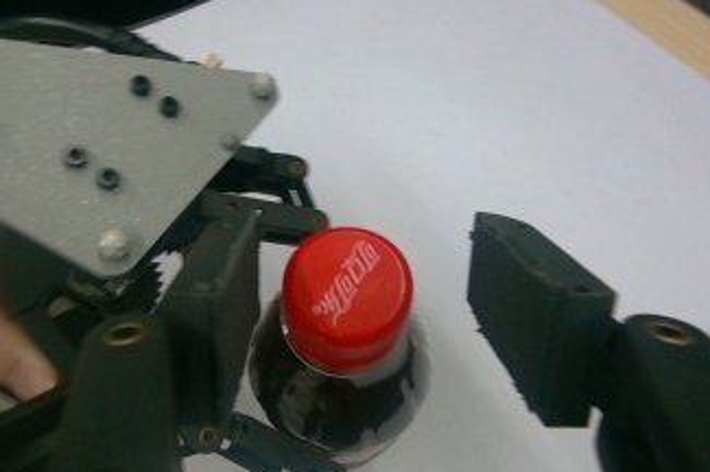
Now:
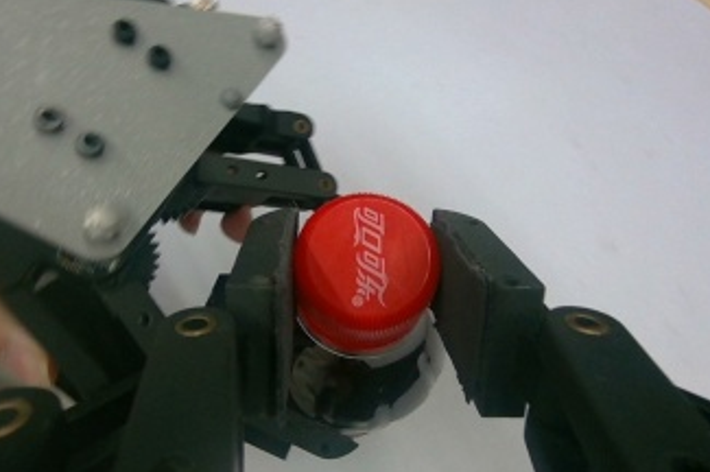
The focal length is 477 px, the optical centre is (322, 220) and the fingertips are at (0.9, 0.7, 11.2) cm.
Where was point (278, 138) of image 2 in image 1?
[275, 179]
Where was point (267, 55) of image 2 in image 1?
[262, 105]
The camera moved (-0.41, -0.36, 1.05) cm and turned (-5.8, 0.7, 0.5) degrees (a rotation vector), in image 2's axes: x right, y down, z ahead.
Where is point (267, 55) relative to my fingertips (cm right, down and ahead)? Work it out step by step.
In image 1: (262, 105)
Lens distortion: small
Corrected for the turn = (262, 105) rotated by (5.8, -0.7, -0.5) degrees = (253, 53)
Parallax in x = 253 - 267 = -14 px
Pixels from centre = 253 - 322 = -69 px
Depth = (focal length × move right - pixels from centre × move ahead) / parallax = (477 × (-0.41) - (-69) × 1.05) / (-14) = (-195.57 - (-72.45)) / (-14) = -123.12 / (-14) = 8.8 cm
Right of the camera = (x - centre x) × depth / focal length = (267 - 322) × 8.8 / 477 = -1.0 cm
Down from the camera = (y - centre y) × depth / focal length = (55 - 220) × 8.8 / 477 = -3.0 cm
Offset = (right, down, depth) - fingertips = (-1.0, -3.0, 8.8) - (0.9, 0.7, 11.2) = (-1.9, -3.7, -2.4) cm
Between the fingers? no
